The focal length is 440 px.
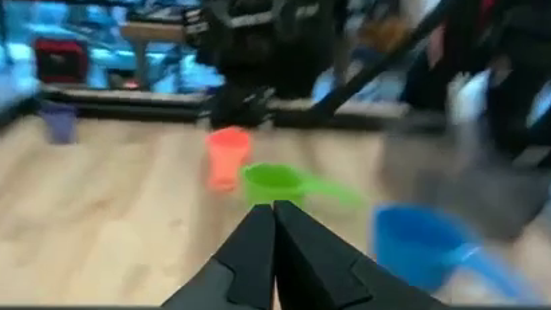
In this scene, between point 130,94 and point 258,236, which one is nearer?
point 258,236

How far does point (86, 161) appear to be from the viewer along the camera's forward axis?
570 millimetres

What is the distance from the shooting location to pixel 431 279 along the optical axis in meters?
0.39

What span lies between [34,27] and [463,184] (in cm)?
372.3

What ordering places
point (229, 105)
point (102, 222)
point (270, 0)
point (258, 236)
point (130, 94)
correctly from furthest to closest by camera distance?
1. point (130, 94)
2. point (229, 105)
3. point (270, 0)
4. point (102, 222)
5. point (258, 236)

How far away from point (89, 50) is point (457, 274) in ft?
10.37

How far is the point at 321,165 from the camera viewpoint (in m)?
0.63

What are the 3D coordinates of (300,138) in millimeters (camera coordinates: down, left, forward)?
(-27, -40, 726)

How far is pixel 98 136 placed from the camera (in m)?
0.66

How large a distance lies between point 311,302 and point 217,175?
48.4cm

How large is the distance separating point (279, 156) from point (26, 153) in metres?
0.36

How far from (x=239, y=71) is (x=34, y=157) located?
0.34 m

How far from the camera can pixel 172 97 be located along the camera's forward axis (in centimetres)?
82.1

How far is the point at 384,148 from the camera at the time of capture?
60.3cm

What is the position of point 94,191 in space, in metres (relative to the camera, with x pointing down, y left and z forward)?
(0.043, 0.216, 0.499)

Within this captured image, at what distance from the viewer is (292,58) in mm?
697

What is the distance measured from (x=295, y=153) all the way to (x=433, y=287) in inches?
12.42

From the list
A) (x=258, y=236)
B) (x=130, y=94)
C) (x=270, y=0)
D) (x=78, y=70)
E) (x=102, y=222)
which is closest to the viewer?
(x=258, y=236)

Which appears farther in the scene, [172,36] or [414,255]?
[172,36]

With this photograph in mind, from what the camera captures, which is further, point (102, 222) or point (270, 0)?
point (270, 0)

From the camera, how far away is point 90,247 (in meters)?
0.40

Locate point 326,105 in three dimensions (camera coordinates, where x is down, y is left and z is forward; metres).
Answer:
(-0.088, -0.088, 0.783)

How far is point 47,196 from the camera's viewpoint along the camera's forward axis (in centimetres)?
47.7
